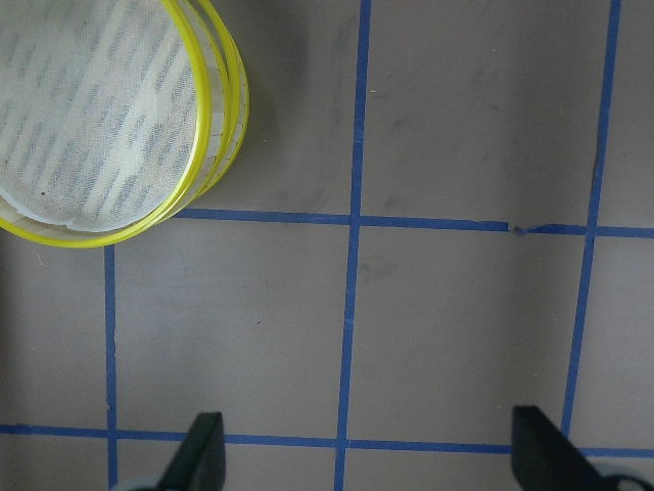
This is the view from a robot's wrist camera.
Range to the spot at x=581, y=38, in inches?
Roughly 17.5 in from the viewpoint.

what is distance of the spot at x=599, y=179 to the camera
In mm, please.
464 mm.

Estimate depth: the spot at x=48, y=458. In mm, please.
About 504 mm from the camera.

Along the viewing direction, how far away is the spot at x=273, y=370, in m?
0.491 m.

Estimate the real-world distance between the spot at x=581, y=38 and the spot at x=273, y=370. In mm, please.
Approximately 445 mm.

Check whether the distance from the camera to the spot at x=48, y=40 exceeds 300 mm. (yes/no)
Yes.

